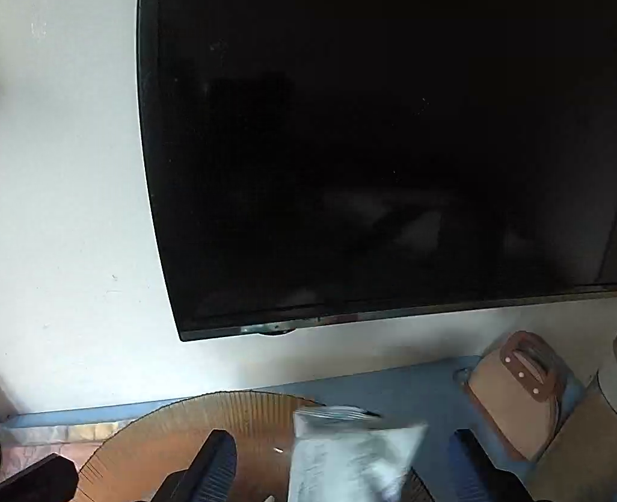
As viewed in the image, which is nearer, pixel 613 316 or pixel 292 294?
pixel 292 294

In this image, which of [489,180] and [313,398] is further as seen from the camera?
[313,398]

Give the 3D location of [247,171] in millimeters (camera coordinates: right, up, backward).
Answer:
(-31, 41, -185)

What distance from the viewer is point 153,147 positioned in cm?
17.2

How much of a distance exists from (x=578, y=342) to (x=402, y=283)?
17.09 inches

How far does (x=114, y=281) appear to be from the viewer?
0.997 feet

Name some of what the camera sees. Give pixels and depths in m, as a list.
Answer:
- round brown ribbed basket (142,455): 0.240 m
- tan handbag (519,395): 0.288 m
- black TV (453,124): 0.188 m

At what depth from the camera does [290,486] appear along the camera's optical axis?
0.646 ft

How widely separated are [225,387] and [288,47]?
335 millimetres

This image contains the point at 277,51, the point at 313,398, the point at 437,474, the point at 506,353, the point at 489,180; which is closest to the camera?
the point at 277,51

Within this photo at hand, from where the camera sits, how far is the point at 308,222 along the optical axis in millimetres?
201

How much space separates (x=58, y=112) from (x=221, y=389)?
12.62 inches

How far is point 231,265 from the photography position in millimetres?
205

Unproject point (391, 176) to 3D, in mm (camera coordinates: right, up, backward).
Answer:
(44, 42, -197)

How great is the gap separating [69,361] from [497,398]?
0.449 m

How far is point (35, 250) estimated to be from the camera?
0.897 ft

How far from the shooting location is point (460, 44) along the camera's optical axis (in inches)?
6.61

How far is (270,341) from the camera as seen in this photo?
0.360 metres
